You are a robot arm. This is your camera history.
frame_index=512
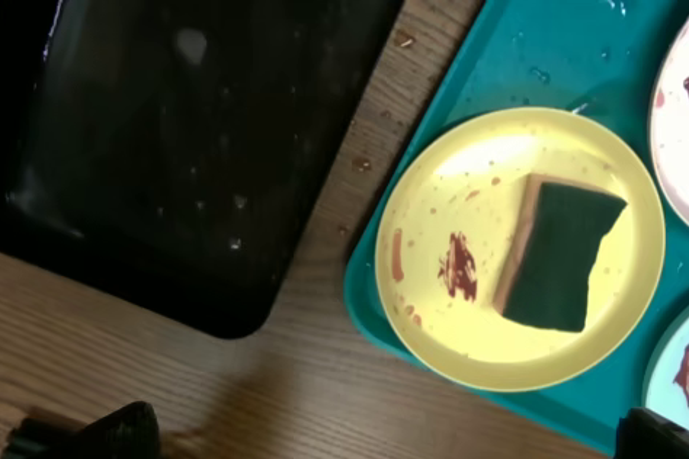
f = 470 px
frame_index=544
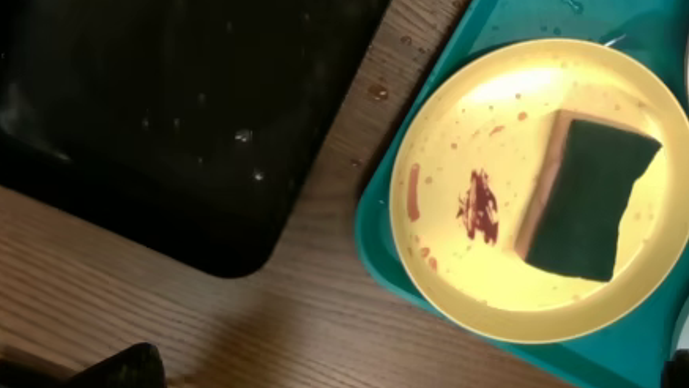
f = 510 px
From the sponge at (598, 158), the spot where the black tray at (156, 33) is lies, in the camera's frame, 24.7 cm left, 6.9 cm up and 0.3 cm back.
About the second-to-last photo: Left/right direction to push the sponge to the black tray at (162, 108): left.
